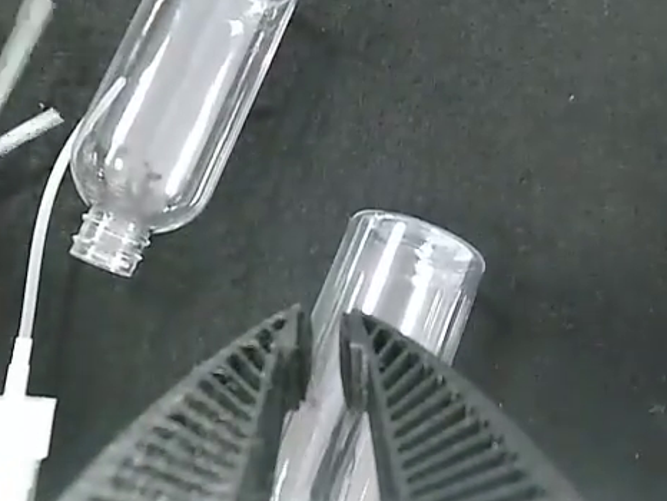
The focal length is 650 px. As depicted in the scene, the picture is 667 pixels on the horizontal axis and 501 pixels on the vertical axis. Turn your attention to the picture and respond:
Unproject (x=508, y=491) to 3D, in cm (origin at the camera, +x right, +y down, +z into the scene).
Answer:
(2.4, 3.3, 8.8)

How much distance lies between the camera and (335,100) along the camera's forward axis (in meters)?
0.22

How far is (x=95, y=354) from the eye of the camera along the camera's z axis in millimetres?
202

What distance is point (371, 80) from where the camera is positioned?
222mm

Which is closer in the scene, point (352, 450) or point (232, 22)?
point (352, 450)

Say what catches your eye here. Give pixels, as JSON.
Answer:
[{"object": "clear plastic bottle", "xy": [394, 276]}]

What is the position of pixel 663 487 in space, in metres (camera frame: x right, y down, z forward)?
(0.097, 0.070, 0.188)

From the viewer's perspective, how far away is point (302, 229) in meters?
0.21

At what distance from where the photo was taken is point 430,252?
0.17 metres

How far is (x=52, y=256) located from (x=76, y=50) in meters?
0.07

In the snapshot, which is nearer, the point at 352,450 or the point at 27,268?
the point at 352,450

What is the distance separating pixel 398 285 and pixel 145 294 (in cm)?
8.3

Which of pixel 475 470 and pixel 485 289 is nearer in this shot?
pixel 475 470

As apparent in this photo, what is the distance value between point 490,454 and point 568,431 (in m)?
0.11

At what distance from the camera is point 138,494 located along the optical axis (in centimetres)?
8.9

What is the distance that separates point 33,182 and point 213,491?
159mm

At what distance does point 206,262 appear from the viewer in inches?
8.16

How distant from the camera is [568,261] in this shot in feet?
0.67
